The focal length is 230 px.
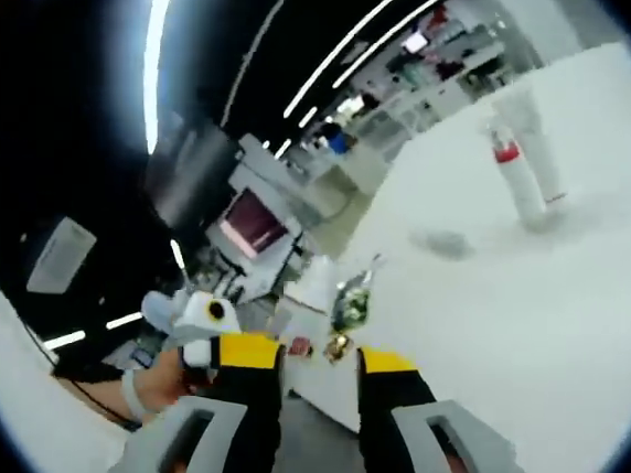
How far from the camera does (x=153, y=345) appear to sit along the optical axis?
3.715 meters

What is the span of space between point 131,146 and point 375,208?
2.755 metres

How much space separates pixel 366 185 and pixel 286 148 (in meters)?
2.664

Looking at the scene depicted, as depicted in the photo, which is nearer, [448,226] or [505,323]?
[505,323]

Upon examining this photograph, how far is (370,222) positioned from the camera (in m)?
0.740

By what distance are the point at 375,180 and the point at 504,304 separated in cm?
280.7

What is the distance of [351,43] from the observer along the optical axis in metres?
3.334

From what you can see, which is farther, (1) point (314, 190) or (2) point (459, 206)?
(1) point (314, 190)

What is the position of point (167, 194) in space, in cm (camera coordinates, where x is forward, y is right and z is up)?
(81.9, -61.3, 17.5)

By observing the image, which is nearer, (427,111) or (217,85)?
(427,111)

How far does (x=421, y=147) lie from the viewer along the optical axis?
86.4cm

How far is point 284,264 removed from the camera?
72.0 cm

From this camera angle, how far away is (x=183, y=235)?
0.935 metres

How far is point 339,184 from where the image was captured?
365.4cm

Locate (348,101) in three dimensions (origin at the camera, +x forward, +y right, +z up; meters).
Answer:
(4.259, 0.675, 2.796)

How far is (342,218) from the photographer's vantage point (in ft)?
11.549

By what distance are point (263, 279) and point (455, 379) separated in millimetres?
640
